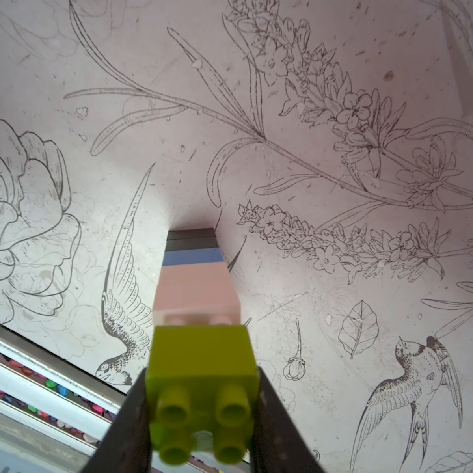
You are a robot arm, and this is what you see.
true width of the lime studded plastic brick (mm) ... 30
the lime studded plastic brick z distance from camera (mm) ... 69
